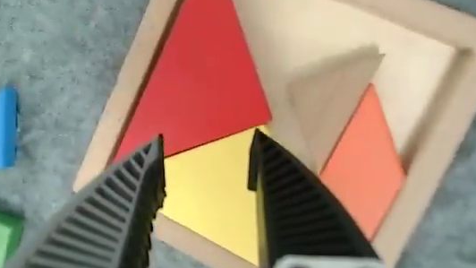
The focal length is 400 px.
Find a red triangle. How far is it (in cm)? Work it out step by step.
Location: (203, 95)
Edges: (162, 52), (265, 98)
Span in pixels = sqrt((265 - 162)^2 + (98 - 52)^2) = 113 px
Real span: about 4.4 cm
Distance = focal length * real span / span in pixels = 400 * 4.4 / 113 = 15.6 cm
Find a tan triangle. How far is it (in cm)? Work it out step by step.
Location: (325, 93)
Edges: (292, 79), (352, 113)
Span in pixels = sqrt((352 - 292)^2 + (113 - 79)^2) = 69 px
Real span: about 2.5 cm
Distance = focal length * real span / span in pixels = 400 * 2.5 / 69 = 14.5 cm
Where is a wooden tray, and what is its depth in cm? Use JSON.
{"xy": [307, 8], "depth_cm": 15.3}
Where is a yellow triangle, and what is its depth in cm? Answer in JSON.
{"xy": [209, 200], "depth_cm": 15.4}
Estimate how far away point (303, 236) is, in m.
0.09
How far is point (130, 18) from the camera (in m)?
0.17
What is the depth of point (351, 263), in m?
0.08
